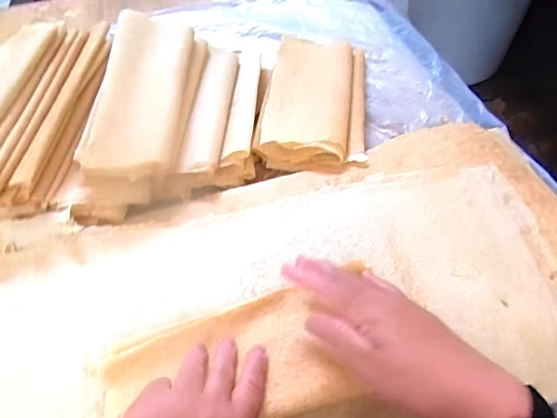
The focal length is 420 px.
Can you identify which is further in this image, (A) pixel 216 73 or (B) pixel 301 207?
(A) pixel 216 73

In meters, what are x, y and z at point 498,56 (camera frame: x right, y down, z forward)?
(0.762, -0.528, 1.473)

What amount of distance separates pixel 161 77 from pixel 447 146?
1.247 ft

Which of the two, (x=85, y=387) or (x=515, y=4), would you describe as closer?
(x=85, y=387)

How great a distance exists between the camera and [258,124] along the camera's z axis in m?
0.577

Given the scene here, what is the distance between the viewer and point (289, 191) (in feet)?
1.672

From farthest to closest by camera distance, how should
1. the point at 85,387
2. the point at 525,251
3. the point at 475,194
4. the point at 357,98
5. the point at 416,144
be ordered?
the point at 357,98
the point at 416,144
the point at 475,194
the point at 525,251
the point at 85,387

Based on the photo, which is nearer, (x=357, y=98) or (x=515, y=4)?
(x=357, y=98)

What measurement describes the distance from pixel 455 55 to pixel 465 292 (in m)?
1.297

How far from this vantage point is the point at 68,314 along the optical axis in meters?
0.420

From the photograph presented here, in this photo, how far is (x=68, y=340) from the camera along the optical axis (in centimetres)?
40.3

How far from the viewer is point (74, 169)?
0.492 m

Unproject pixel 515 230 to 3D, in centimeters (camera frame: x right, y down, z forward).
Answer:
(25.7, 2.3, 46.1)

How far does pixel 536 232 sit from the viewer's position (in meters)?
0.458

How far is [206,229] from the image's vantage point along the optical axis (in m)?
0.480

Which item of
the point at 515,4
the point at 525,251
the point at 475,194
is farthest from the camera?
the point at 515,4

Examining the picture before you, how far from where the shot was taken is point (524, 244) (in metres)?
0.447

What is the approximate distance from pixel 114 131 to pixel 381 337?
1.267ft

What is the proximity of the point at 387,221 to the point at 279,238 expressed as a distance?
0.395 ft

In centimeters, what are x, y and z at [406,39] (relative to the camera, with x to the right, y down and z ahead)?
(24.4, -32.4, 81.0)

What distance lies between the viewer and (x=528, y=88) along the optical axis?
1.390 meters

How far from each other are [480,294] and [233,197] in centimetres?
28.6

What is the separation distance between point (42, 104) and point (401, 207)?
43.6 cm
